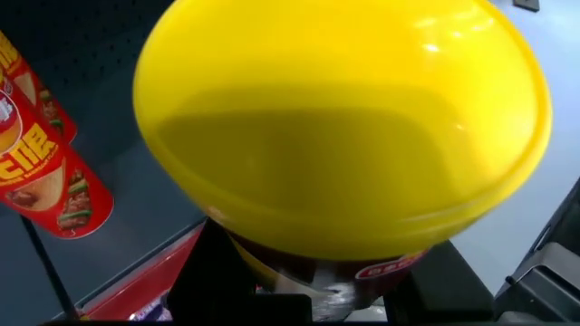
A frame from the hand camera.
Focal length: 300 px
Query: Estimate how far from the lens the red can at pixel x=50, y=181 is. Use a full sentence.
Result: From where the picture was taken, the red can at pixel x=50, y=181 is about 24.0 centimeters away.
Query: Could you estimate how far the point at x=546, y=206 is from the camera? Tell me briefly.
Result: The depth of the point at x=546, y=206 is 49.8 centimeters.
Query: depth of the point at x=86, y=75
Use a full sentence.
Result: The distance from the camera to the point at x=86, y=75 is 42.3 centimeters.
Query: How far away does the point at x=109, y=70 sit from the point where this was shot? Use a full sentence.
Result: The point at x=109, y=70 appears at a camera distance of 44.0 centimeters.
